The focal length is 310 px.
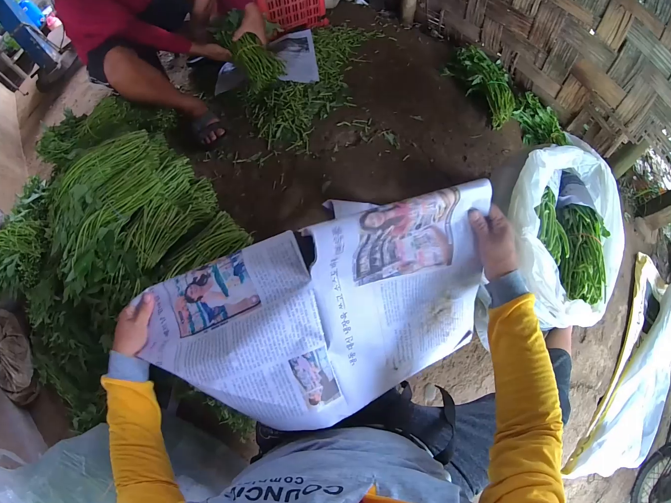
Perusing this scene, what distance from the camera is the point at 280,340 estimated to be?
1.185 ft

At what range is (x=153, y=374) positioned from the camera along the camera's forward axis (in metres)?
0.683

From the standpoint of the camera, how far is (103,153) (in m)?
0.548

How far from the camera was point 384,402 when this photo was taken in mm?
415

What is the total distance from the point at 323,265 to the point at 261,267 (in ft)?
0.272

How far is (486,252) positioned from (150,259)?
69.4 centimetres

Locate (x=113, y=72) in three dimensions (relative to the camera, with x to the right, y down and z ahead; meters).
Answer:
(-0.568, -0.477, 0.537)

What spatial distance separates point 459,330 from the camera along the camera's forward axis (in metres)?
0.485

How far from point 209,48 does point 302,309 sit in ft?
2.923

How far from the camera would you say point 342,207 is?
2.620ft

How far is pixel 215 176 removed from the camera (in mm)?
878

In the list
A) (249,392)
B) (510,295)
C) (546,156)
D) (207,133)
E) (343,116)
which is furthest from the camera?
(343,116)

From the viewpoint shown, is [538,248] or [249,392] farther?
[538,248]

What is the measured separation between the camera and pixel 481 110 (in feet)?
3.171

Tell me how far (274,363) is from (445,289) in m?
0.279

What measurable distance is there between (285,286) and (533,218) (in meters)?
0.399

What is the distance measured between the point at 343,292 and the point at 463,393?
1.974 feet

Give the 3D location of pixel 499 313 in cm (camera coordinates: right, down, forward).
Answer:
(23.2, 8.6, 37.8)

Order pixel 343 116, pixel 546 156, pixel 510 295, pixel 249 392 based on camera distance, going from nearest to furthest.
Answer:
pixel 249 392
pixel 510 295
pixel 546 156
pixel 343 116

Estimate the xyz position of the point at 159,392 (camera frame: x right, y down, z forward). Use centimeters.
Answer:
(-48.1, 40.3, 68.3)

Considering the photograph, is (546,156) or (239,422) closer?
(546,156)

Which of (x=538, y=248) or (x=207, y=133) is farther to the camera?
(x=207, y=133)

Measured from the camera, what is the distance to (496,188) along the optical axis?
0.626 m
